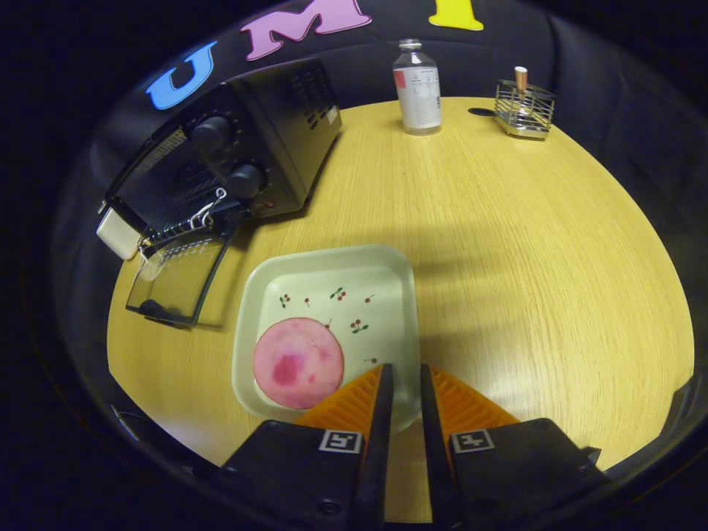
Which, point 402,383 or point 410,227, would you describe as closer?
point 402,383

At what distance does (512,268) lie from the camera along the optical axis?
15.4 cm

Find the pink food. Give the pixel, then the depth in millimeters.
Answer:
(299, 363), 168 millimeters

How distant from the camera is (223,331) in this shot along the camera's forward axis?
22.2cm

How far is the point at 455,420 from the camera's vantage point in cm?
7.2

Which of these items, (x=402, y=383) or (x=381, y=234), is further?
(x=381, y=234)

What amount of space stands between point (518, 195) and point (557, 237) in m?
0.067

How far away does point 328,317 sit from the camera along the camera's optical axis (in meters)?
0.185

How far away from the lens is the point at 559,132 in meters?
0.242

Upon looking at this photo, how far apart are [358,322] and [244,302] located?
0.109 meters

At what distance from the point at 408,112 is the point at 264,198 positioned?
0.245 meters

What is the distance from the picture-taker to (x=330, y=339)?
0.564 feet

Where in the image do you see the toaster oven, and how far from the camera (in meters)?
(236, 155), 0.175 meters

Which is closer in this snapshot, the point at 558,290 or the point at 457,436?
the point at 457,436

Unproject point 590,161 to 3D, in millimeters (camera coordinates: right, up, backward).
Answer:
(328, 189, -188)

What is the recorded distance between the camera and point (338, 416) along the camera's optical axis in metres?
0.085

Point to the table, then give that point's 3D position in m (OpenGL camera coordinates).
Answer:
[516, 243], at (0.130, 0.022, -0.164)

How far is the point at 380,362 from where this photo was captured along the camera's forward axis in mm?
151

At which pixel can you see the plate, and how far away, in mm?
[369, 265], 198 mm

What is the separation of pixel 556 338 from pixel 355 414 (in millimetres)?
141

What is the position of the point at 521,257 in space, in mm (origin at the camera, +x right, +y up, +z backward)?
(129, 9, -156)
